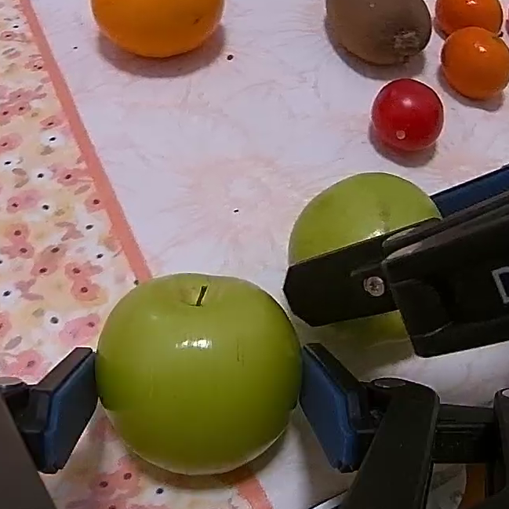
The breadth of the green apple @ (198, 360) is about 2 inches.
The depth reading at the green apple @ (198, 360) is 5 inches.
